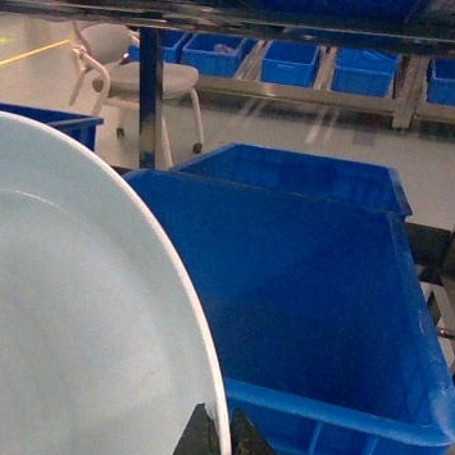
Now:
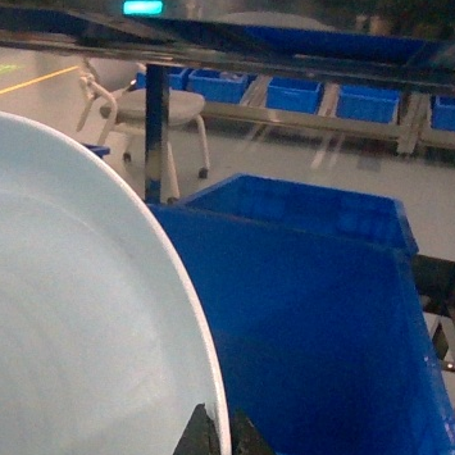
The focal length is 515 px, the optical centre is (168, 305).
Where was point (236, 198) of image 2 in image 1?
[231, 167]
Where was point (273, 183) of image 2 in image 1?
[268, 153]
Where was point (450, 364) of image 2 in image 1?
[442, 330]
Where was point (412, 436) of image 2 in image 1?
[403, 382]
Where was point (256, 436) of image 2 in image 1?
on the gripper
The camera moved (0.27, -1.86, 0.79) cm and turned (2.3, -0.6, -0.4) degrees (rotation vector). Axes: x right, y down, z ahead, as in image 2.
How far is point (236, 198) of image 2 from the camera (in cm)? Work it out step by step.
Match in image 1: (231, 167)
Lens distortion: small
Corrected for the turn = (231, 167) rotated by (-2.3, 0.6, 0.4) degrees = (237, 189)
Shift in y = 189 - 198 = -9 px, too small to triangulate
Depth by eye: about 102.8 cm
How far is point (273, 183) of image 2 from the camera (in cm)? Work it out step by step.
Match in image 1: (268, 153)
Lens distortion: small
Corrected for the turn = (268, 153) rotated by (-2.3, 0.6, 0.4) degrees = (273, 176)
Shift in y = 176 - 183 = -7 px, too small to triangulate
Depth by eye: about 107.6 cm
